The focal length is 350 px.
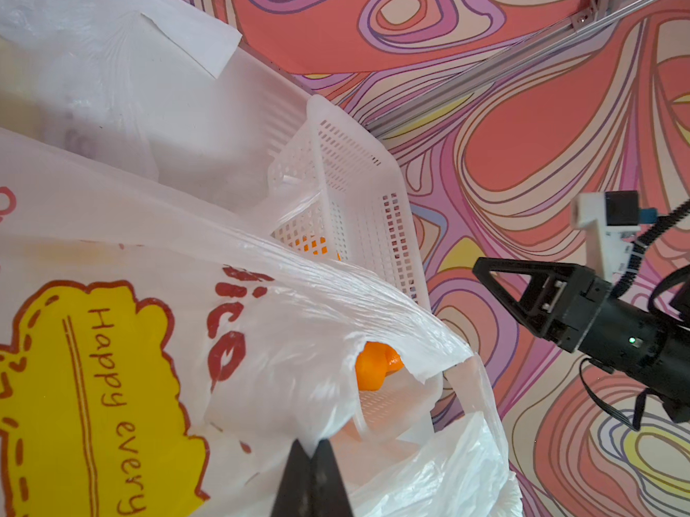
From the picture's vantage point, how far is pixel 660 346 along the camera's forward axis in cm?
33.6

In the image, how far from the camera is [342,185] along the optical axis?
0.57 metres

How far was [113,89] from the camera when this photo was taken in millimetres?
281

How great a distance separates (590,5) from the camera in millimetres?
652

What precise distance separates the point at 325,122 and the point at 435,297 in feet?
1.64

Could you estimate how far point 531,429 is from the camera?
0.71 meters

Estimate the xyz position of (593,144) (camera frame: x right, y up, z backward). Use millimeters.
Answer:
(434, 189, -675)

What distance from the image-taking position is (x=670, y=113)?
0.63 m

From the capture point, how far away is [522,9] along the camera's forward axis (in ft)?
2.06

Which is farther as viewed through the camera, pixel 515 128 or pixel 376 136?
pixel 376 136

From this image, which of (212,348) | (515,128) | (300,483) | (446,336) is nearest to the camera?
(300,483)

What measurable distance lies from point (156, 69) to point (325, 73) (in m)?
0.37

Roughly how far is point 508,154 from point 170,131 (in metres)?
0.65

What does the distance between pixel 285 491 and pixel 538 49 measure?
84.1cm

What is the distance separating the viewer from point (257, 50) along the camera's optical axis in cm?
53.6

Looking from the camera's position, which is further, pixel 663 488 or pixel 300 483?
pixel 663 488

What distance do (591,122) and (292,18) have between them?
55.0cm

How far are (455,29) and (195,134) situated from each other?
0.50 metres

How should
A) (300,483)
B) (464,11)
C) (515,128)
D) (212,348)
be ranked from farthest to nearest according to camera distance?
(515,128), (464,11), (212,348), (300,483)

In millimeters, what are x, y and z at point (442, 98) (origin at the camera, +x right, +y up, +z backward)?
(206, 325, -790)

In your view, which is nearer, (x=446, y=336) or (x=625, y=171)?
(x=446, y=336)

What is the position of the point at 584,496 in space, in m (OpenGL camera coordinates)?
(0.423, -0.401, -0.670)

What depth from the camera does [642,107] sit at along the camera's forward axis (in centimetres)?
64.7
